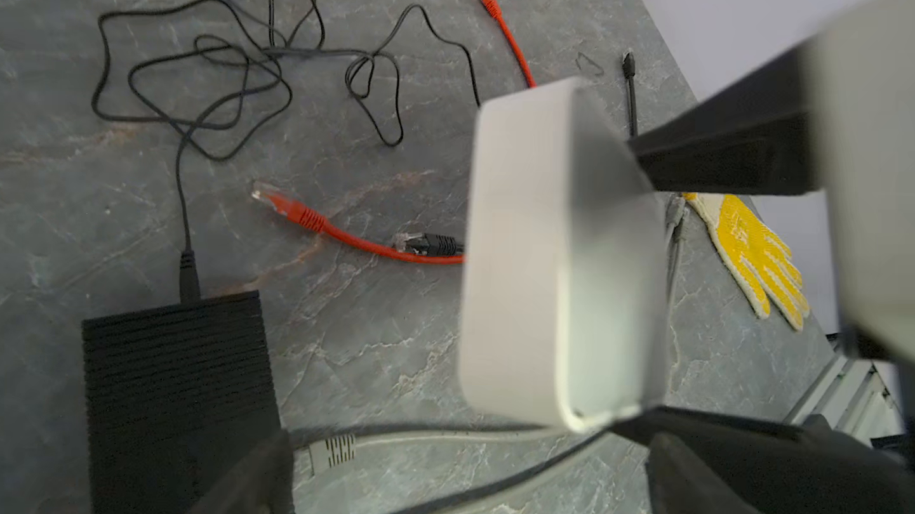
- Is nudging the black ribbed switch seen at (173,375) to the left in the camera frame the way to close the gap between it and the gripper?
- No.
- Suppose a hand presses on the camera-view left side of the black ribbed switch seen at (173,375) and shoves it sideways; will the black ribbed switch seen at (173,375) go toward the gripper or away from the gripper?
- Toward the gripper.
